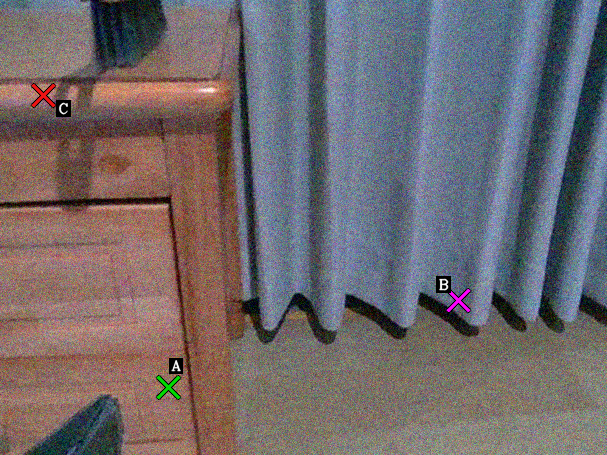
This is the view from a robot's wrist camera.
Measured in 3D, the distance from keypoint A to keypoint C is 280 mm.
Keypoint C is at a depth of 447 mm.
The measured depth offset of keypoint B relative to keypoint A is 408 mm.
